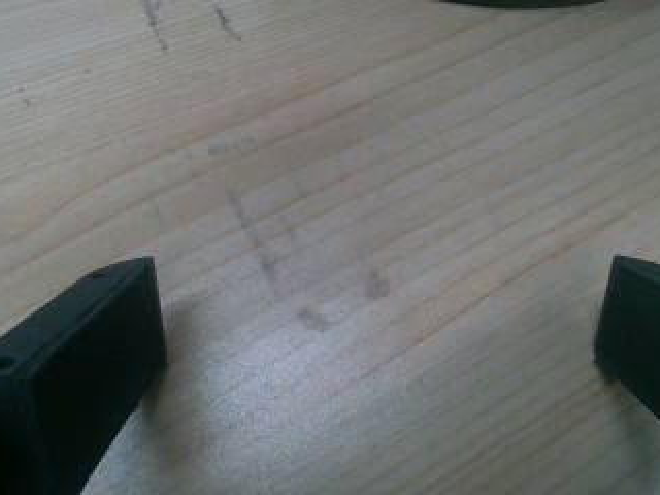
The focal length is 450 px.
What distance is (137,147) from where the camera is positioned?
12.9cm

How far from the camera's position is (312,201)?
12.2cm

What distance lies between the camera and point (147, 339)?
0.082m

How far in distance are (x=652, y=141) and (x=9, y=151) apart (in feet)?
0.616

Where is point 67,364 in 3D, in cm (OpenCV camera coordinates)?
(-3.6, 1.6, 6.1)

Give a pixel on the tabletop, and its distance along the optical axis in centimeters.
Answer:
[328, 186], 12.4 centimeters

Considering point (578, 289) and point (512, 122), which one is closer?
point (578, 289)

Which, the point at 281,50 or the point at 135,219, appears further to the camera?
the point at 281,50

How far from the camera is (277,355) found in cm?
10.6

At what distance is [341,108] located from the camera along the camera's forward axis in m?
0.135

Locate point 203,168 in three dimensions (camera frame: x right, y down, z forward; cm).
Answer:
(-3.6, -2.2, 12.6)

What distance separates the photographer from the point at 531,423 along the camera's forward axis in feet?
0.329

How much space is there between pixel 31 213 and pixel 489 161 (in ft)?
0.418

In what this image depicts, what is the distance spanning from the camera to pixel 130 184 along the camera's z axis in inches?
4.89

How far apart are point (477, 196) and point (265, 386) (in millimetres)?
75

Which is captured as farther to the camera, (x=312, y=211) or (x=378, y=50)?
(x=378, y=50)

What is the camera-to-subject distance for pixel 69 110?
5.29 inches

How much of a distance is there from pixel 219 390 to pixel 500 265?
7.6 cm
